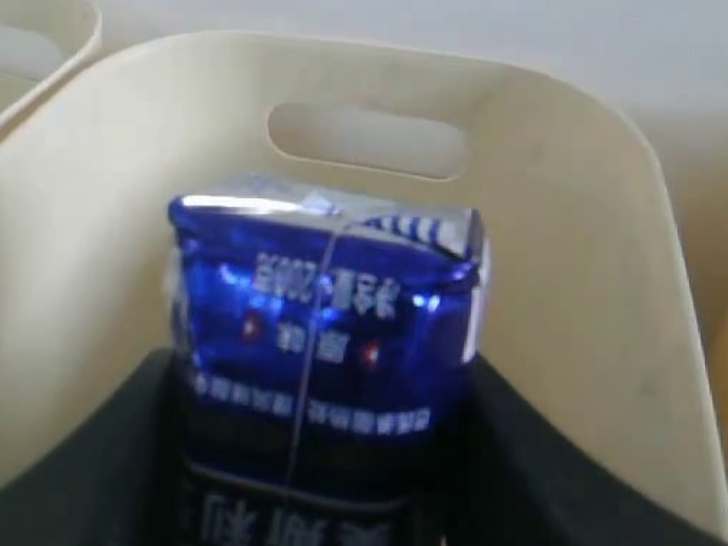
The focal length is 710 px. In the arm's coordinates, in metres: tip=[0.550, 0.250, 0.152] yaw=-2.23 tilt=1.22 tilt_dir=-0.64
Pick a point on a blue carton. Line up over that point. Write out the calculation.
Blue carton: at (320, 299)
Going straight down, the gripper lands at: (313, 397)
Offset right in the picture ≈ 0.003 m
Offset up in the picture ≈ -0.012 m (as if seen from straight overhead; perspective puts the point's pixel above the landing spot)
Picture right, in the arm's axes = (cos(yaw), sin(yaw)) = (cos(-2.23), sin(-2.23)) = (-0.612, -0.790)
Picture up, in the arm's axes = (-sin(yaw), cos(yaw)) = (0.790, -0.612)
Move = offset right × picture right + offset up × picture up = 0.003 × (-0.612, -0.790) + (-0.012) × (0.790, -0.612) = (-0.011, 0.005) m
New position = tip + move = (0.550, 0.250) + (-0.011, 0.005) = (0.539, 0.255) m
Distance to move = √((-0.011)² + 0.005²) = 0.012 m
Lined up before moving (within 0.02 m)? 0.012 < 0.02, so yes
